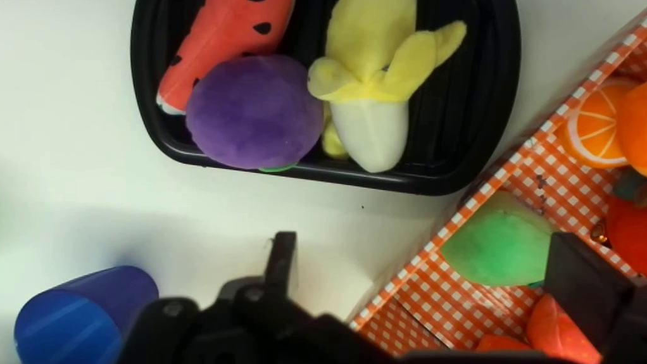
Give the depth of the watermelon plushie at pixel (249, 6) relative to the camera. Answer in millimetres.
278 mm
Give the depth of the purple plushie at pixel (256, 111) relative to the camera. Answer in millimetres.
270 mm
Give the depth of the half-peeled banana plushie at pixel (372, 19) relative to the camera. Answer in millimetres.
272 mm
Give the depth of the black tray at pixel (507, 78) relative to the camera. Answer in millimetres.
294 mm
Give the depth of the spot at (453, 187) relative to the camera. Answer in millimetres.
315 mm
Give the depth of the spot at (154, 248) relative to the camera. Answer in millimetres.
382 mm
